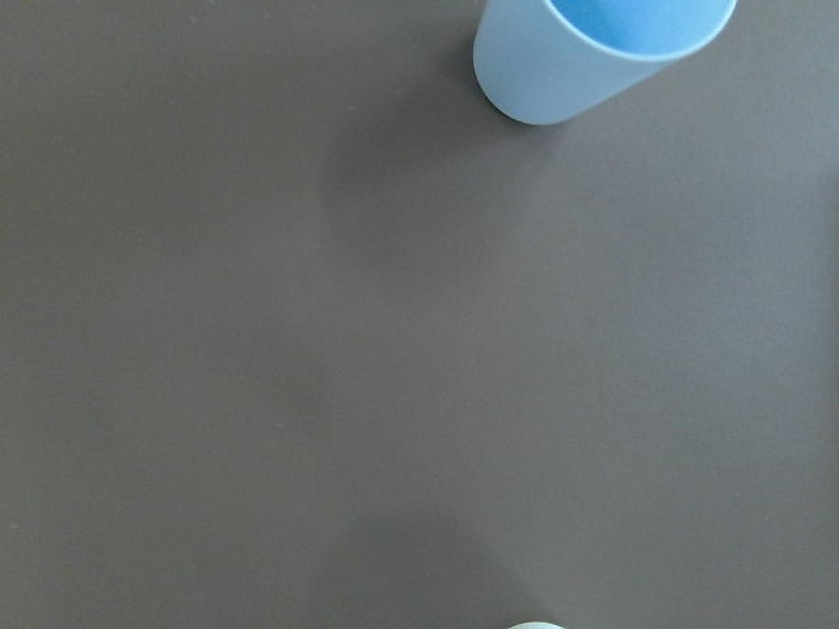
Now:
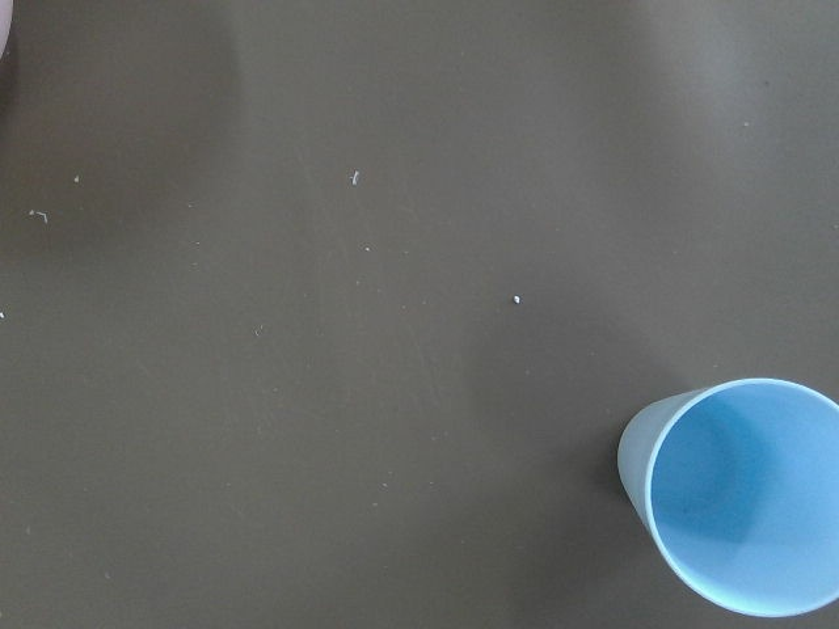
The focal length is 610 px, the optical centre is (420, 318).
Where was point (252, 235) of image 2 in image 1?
out of view
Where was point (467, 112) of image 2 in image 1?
out of view
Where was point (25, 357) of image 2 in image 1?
out of view
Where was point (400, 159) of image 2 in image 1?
out of view
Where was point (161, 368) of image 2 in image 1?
out of view
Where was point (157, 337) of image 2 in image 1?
out of view
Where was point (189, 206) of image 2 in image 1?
out of view
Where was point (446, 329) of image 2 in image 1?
out of view
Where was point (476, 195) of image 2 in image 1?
out of view
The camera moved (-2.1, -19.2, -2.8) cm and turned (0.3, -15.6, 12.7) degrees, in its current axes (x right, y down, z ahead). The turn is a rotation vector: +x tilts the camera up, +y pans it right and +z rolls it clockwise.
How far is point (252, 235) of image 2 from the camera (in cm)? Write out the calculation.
In image 1: out of view, so can't triangulate
Depth ≈ 30.7 cm
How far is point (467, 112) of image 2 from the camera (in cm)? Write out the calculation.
In image 1: out of view, so can't triangulate
Depth ≈ 30.4 cm
